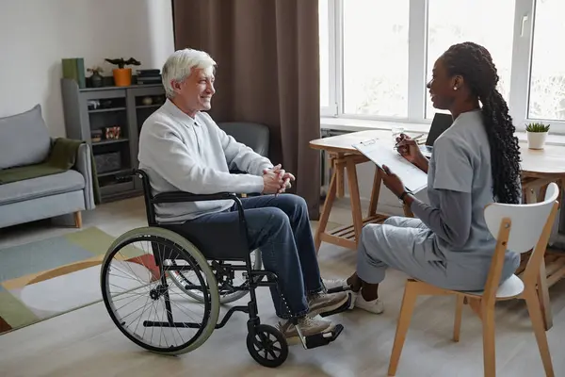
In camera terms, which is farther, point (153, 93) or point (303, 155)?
point (153, 93)

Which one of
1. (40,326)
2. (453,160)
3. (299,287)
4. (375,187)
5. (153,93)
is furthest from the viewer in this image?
(153,93)

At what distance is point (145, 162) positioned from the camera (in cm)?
207

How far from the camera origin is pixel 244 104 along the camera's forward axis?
4.18 m

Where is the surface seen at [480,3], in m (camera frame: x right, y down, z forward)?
(1.15, -1.07, 3.33)

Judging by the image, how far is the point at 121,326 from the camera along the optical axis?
2.16m

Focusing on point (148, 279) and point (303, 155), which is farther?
point (303, 155)

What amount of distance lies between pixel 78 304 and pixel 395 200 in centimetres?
201

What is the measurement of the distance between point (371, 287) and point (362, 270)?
0.88 ft

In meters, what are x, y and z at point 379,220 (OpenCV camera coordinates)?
(0.55, 0.18, 3.26)

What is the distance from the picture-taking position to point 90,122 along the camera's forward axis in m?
4.59

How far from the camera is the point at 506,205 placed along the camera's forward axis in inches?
60.2

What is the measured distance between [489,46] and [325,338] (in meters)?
2.18

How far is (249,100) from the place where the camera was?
414cm

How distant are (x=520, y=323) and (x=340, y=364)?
30.9 inches

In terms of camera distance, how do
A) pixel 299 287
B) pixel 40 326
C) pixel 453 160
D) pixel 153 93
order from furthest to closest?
pixel 153 93, pixel 40 326, pixel 299 287, pixel 453 160

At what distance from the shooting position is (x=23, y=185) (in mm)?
3500

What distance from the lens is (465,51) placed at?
1684 mm

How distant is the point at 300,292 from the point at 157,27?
11.7ft

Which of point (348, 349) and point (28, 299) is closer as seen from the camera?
point (348, 349)

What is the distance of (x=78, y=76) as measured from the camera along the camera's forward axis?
14.0 feet

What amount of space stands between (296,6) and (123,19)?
5.58ft

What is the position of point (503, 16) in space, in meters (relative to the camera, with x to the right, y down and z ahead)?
(1.25, -0.97, 3.25)
